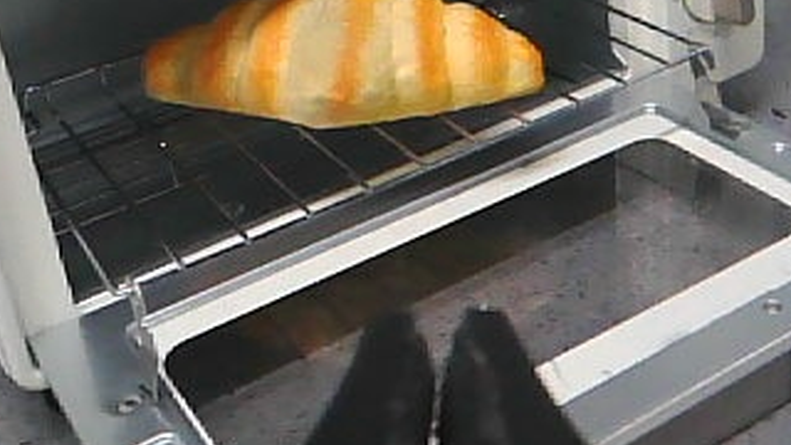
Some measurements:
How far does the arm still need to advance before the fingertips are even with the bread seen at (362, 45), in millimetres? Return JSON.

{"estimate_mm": 310}

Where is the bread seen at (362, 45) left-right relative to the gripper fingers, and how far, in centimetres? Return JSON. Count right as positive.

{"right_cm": -2.2}

